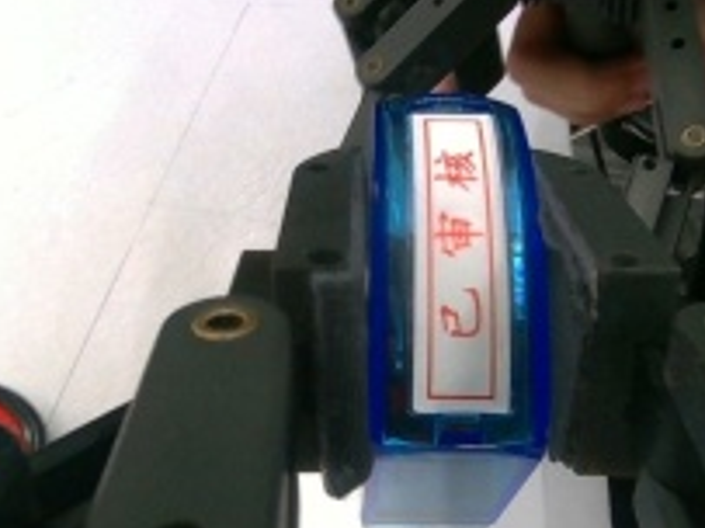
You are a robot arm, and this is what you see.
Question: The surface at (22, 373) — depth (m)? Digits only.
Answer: 0.280

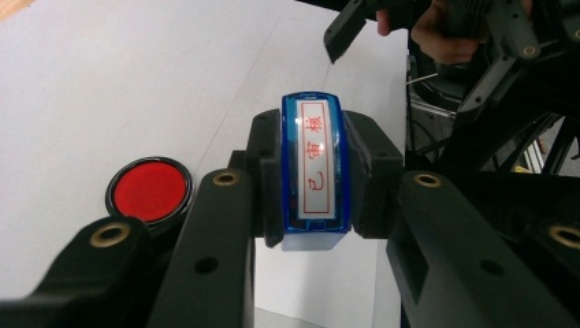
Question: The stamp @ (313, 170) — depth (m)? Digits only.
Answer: 0.099

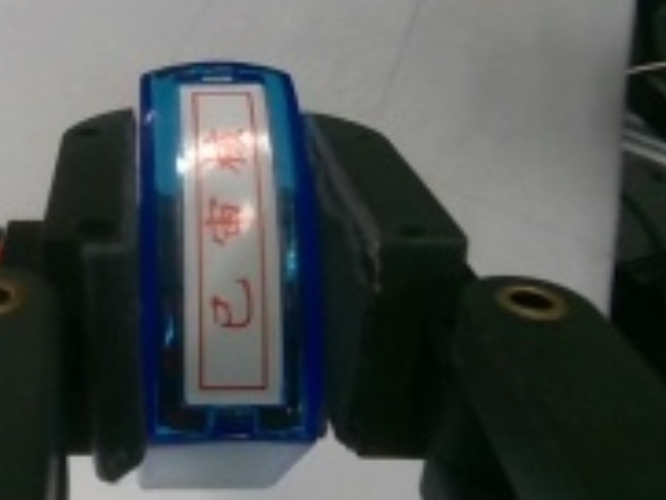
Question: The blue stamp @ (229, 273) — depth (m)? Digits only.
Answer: 0.099

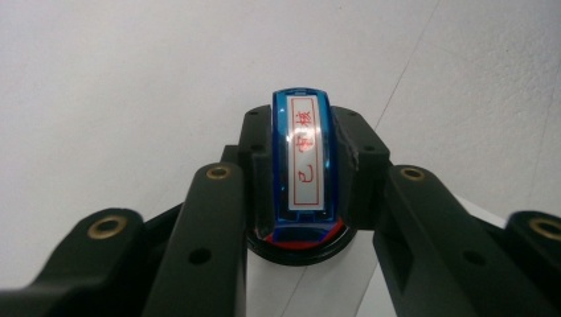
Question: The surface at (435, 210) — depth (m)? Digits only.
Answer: 0.065

